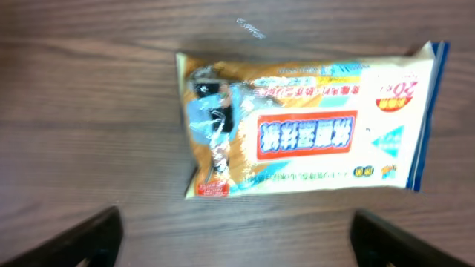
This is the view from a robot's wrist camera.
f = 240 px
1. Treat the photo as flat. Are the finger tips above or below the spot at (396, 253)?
above
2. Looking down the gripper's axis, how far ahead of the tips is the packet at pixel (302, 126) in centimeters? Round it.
11
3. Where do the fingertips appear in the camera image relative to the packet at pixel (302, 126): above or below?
below
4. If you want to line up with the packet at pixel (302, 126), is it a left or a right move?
right
